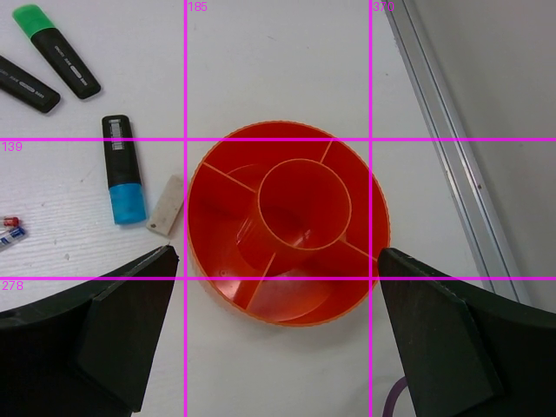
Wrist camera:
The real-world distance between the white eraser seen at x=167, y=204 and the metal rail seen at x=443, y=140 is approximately 14 inches.
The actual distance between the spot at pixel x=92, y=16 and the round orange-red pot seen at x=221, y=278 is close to 12 inches.
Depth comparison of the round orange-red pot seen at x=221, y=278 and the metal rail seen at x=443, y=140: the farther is the metal rail.
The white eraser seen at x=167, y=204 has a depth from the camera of 12 inches.
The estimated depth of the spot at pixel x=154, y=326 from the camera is 5 inches.
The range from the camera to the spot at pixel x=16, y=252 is 11 inches.
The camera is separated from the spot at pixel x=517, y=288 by 16 inches.
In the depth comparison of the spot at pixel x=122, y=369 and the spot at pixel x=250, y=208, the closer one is the spot at pixel x=122, y=369.
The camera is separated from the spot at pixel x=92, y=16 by 14 inches.
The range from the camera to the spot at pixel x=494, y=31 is 17 inches.
